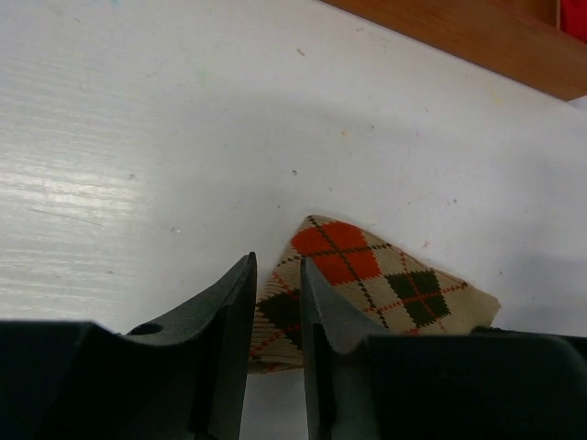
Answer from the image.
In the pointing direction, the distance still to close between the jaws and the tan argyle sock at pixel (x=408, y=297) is 2 cm.
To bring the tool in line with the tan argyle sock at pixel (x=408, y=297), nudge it right.
